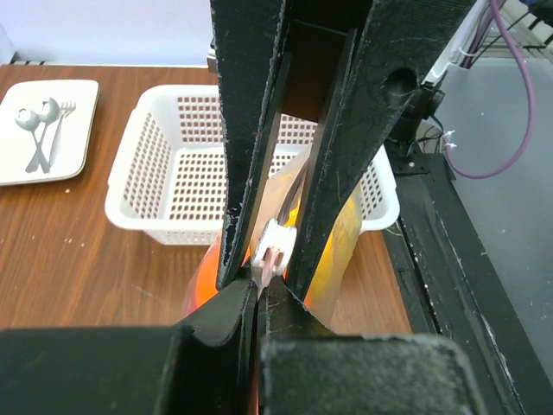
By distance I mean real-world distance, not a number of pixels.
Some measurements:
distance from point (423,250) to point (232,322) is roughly 18.7 inches
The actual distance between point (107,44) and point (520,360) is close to 37.3 inches.
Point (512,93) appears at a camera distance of 29.6 inches.
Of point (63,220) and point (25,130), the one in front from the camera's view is point (63,220).
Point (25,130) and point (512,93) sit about 38.7 inches from each other.
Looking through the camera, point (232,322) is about 3.1 inches away.
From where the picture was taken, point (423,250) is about 19.6 inches away.
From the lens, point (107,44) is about 29.6 inches away.
